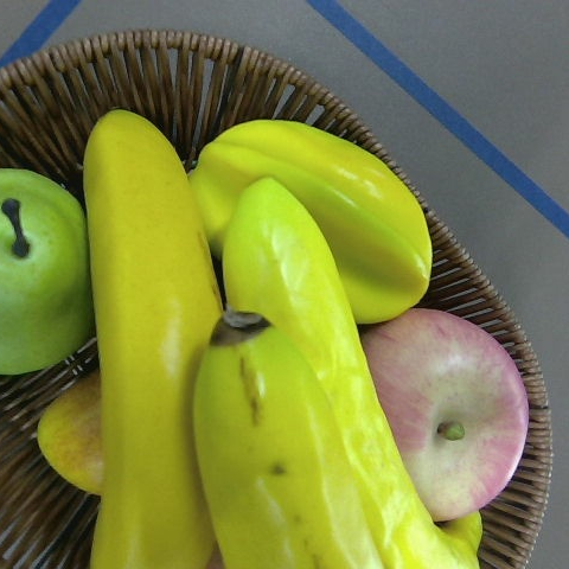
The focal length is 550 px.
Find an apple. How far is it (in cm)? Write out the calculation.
Location: (451, 390)
Endpoints: (417, 308), (493, 497)
Apparent size = √((493 - 417)² + (497 - 308)²) = 204 px
Actual size ≈ 7.2 cm
Depth = focal length × actual size / apparent size = 550 × 7.2 / 204 = 19.4 cm
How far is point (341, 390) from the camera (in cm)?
15.5
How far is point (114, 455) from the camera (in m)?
0.155
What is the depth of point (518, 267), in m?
0.289
